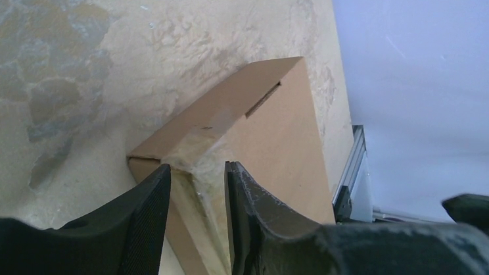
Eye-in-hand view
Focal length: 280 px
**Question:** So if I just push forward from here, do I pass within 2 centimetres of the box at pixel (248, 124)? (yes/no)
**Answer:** No.

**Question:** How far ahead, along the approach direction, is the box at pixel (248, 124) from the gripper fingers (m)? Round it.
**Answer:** 0.05 metres.

